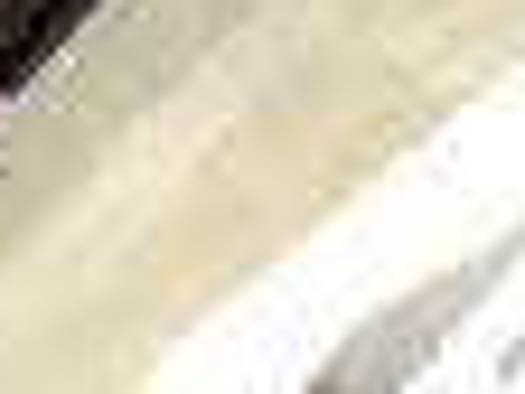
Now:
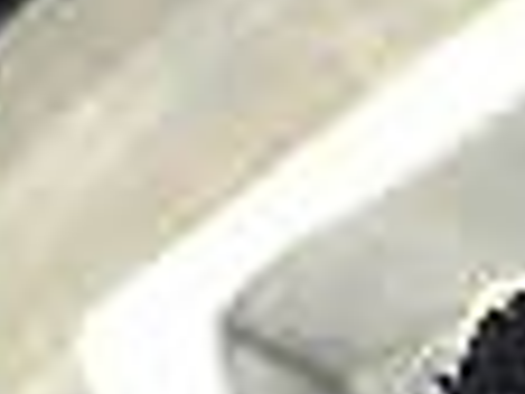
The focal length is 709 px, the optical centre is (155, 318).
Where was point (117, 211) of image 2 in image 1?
[182, 231]
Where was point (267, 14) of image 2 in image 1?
[325, 22]
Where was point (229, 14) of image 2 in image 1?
[286, 24]
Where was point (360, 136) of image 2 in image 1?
[441, 161]
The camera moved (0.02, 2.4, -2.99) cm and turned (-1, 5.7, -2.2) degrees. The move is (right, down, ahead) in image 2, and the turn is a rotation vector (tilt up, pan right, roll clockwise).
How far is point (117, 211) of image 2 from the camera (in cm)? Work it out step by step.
Match in image 1: (182, 231)
Lens distortion: small
Without the rotation = (182, 231) rotated by (1, -5.7, 2.2) degrees = (115, 218)
Shift in y = 218 - 211 = 7 px, too small to triangulate
Depth ≈ 161.6 cm
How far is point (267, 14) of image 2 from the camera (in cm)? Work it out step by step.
Match in image 1: (325, 22)
Lens distortion: too large to triangulate
Depth ≈ 150.4 cm
